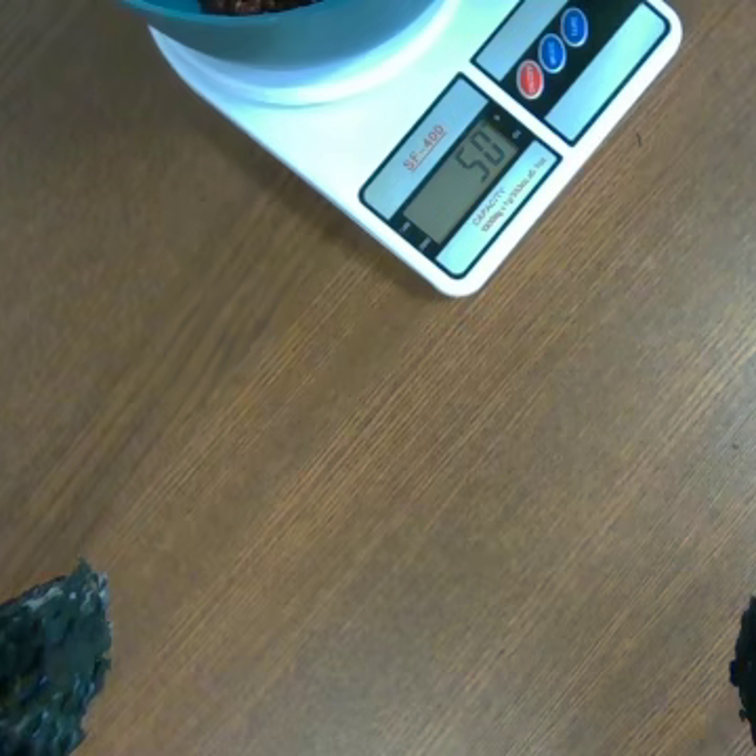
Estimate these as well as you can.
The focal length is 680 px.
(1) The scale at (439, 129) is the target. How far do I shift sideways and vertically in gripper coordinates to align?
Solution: 0.1in right / 1.6in up
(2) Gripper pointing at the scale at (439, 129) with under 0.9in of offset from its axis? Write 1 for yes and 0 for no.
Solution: 0
